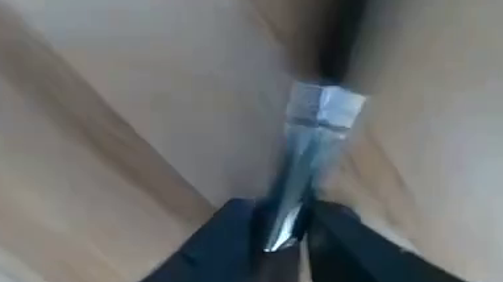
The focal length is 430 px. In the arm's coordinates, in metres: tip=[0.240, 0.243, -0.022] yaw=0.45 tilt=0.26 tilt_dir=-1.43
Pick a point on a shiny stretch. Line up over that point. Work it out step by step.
Shiny stretch: at (283, 203)
Spot straight below the gripper: (284, 212)
Error right in the image ≈ -0.002 m
Error up in the image ≈ 0.017 m
Image right, in the arm's axes = (cos(yaw), sin(yaw)) = (cos(0.45), sin(0.45)) = (0.900, 0.435)
Image up, in the arm's axes = (-sin(yaw), cos(yaw)) = (-0.435, 0.900)
Move = error right × image right + error up × image up = -0.002 × (0.900, 0.435) + 0.017 × (-0.435, 0.900) = (-0.009, 0.014) m
Goal = tip + move = (0.240, 0.243) + (-0.009, 0.014) = (0.231, 0.257) m
Distance to move = √((-0.009)² + 0.014²) = 0.017 m
Lined up to begin with (within 0.02 m)? 0.017 < 0.02, so yes
